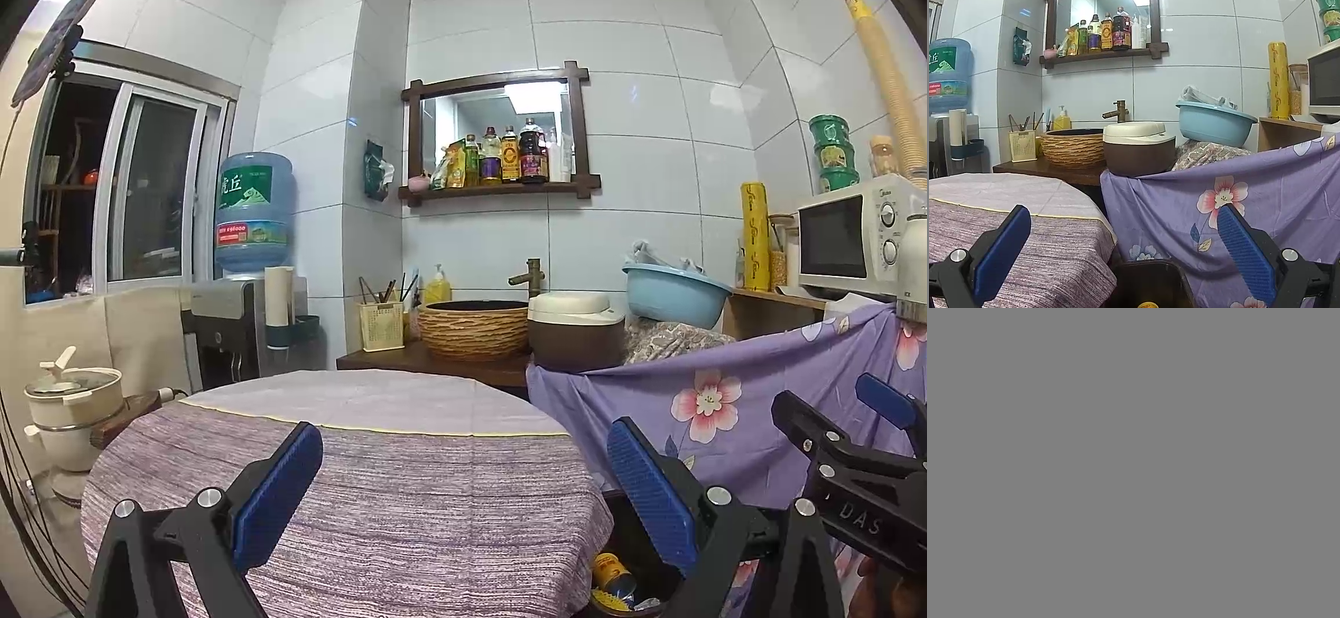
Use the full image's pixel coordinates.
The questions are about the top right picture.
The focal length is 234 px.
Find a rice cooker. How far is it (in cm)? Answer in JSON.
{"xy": [1138, 147], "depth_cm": 77.4}
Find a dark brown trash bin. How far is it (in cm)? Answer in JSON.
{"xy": [1149, 307], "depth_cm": 54.1}
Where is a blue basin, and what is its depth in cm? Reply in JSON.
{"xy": [1214, 124], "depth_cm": 79.2}
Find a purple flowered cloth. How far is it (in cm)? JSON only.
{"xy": [1294, 205], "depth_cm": 42.5}
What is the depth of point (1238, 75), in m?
1.090
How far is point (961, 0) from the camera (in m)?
1.044
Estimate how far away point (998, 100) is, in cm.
102.4
